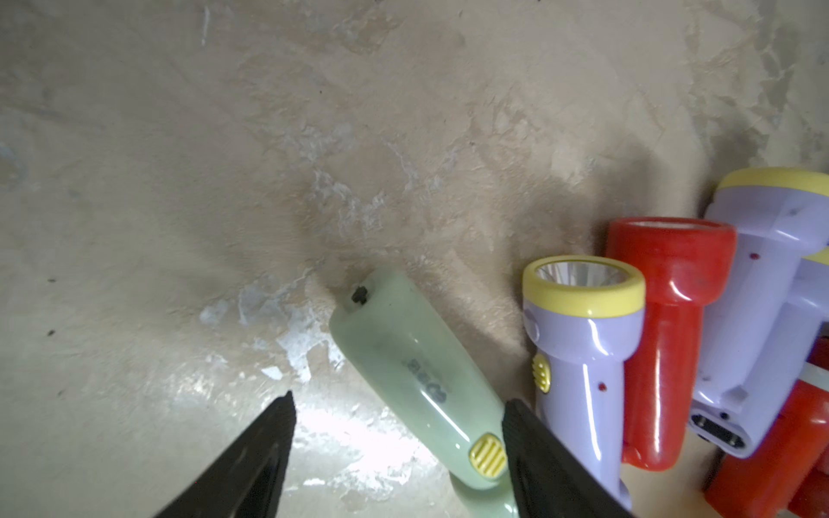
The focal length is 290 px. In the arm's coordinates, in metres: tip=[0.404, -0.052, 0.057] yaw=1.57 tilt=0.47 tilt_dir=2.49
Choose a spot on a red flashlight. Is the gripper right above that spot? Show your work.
Red flashlight: pixel (680, 251)
Where the gripper would land: (398, 405)
Offset right in the picture ≈ 0.125 m
Offset up in the picture ≈ 0.047 m
Picture right, in the arm's axes = (cos(yaw), sin(yaw)) = (cos(1.57), sin(1.57)) = (0.001, 1.000)
Picture up, in the arm's axes = (-sin(yaw), cos(yaw)) = (-1.000, 0.001)
Move = offset right · picture right + offset up · picture up = 0.125 · (0.001, 1.000) + 0.047 · (-1.000, 0.001) = (-0.047, 0.125) m
Target = tip + move = (0.404, -0.052) + (-0.047, 0.125) = (0.357, 0.073) m
Distance to move = √((-0.047)² + 0.125²) = 0.134 m
Lined up (within 0.02 m)? 0.134 ≥ 0.02, so no
